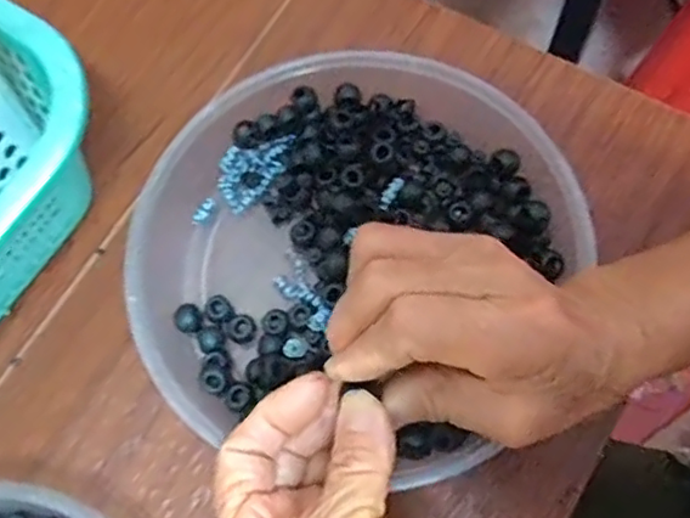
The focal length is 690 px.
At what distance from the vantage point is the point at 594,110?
418 mm

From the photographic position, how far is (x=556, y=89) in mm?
423

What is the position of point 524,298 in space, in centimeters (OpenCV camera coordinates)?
(5.8, 1.3, 22.9)

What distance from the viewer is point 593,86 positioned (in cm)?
41.6

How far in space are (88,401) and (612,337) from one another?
0.892 feet

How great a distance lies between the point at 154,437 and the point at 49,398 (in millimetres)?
65

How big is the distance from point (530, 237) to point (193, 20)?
0.881 ft

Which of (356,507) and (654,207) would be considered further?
(654,207)

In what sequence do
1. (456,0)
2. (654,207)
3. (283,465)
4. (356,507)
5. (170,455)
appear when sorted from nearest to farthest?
(356,507) → (283,465) → (170,455) → (654,207) → (456,0)

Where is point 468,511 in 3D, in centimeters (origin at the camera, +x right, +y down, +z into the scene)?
(6.0, 12.4, 34.4)

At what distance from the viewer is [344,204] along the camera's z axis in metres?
0.363

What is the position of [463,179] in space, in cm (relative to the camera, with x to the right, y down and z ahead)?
(6.5, -4.4, 38.5)

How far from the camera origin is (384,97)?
0.394 metres

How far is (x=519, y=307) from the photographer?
0.226 meters

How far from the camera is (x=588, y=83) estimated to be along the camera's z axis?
0.417 meters

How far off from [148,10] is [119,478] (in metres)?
0.300

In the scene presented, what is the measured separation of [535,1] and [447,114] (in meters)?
0.743

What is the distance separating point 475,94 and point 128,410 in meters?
0.253

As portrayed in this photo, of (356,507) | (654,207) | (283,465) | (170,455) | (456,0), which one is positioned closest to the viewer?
(356,507)

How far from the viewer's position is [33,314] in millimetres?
390

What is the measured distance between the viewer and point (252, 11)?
0.465 metres

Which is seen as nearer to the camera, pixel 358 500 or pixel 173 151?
pixel 358 500

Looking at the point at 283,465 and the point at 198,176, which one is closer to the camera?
the point at 283,465
